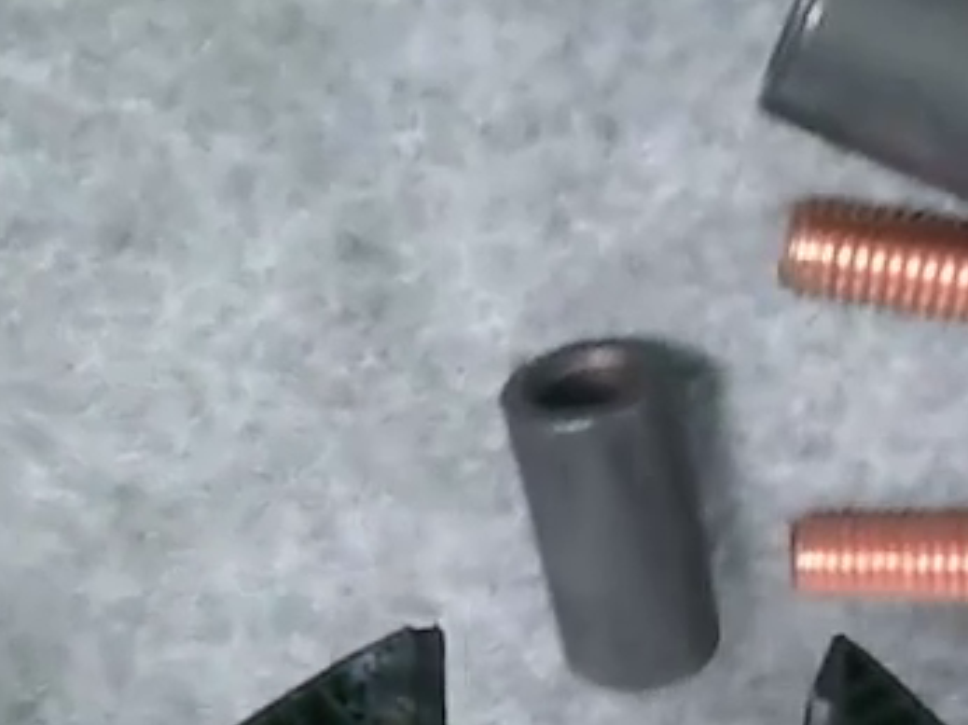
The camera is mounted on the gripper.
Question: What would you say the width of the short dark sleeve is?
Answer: 0.019 m

